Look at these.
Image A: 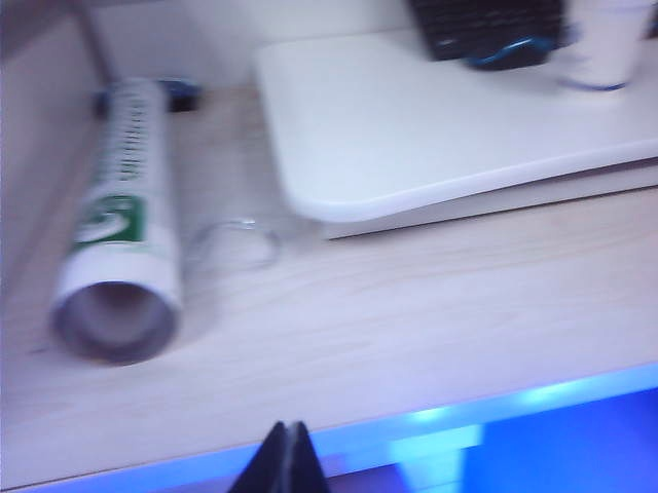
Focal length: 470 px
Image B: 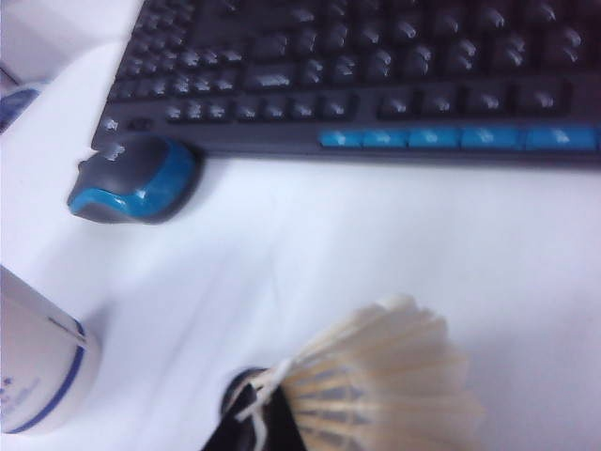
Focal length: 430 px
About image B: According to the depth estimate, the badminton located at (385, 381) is 12.9 centimetres from the camera.
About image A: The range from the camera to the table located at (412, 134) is 39.8 centimetres.
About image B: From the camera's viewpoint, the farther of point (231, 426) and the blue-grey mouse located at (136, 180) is the blue-grey mouse located at (136, 180).
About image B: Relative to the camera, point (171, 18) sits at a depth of 31.7 centimetres.
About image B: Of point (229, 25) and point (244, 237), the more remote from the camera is point (229, 25).
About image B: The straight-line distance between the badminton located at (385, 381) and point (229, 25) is 24.1 centimetres.
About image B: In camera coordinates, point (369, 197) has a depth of 20.3 centimetres.
